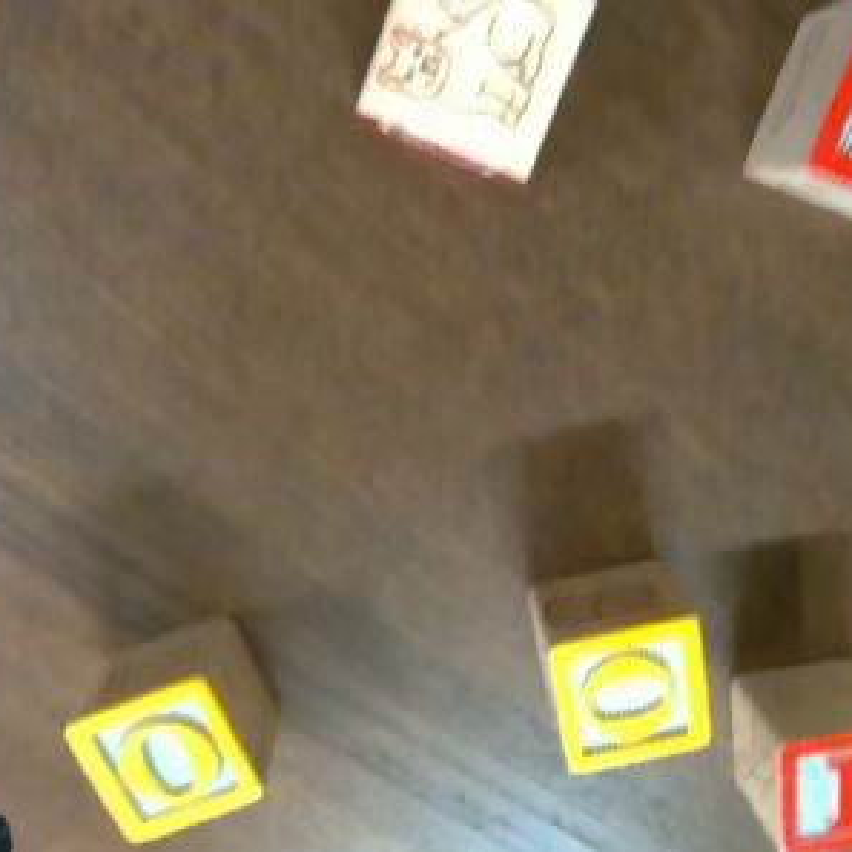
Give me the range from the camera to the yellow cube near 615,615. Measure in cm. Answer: 18.9 centimetres
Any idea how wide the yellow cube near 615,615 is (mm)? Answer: 31 millimetres
